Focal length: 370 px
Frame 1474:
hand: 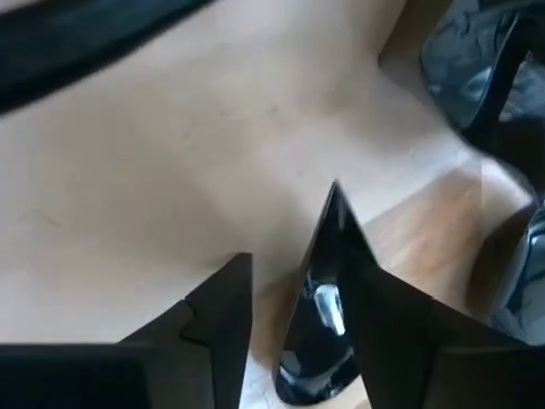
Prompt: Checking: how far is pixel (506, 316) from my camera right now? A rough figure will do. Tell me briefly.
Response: The depth is 159 millimetres.

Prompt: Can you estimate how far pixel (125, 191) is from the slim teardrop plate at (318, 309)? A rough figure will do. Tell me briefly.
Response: Close to 66 millimetres.

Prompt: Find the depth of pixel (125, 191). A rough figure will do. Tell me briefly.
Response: Depth: 87 millimetres.

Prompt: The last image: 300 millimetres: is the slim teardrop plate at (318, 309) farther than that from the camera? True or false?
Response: False

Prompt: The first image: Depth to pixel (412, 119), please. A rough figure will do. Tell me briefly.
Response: 126 millimetres or so.

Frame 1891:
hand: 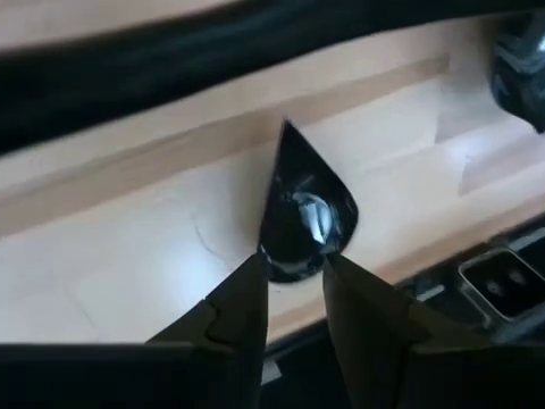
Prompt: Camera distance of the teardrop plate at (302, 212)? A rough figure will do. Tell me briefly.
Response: 140 millimetres or so.

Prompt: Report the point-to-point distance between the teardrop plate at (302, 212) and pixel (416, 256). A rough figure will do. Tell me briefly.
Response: Approximately 117 millimetres.

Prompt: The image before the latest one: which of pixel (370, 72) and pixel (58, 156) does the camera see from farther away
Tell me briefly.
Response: That's pixel (370, 72).

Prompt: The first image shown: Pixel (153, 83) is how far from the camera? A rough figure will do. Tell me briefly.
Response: That's 83 millimetres.

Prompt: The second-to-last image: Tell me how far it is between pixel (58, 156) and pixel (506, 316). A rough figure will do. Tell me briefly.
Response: It comes to 178 millimetres.

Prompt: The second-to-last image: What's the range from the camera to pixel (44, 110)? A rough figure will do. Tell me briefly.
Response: It's about 75 millimetres away.

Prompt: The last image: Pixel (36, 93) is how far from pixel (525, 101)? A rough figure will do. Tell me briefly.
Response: Just about 171 millimetres.

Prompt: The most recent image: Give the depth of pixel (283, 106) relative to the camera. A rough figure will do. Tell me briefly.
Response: Maybe 131 millimetres.

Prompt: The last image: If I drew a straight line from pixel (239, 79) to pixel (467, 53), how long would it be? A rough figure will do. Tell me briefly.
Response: About 99 millimetres, straight-line.

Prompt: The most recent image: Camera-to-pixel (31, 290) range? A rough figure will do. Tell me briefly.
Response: Maybe 130 millimetres.

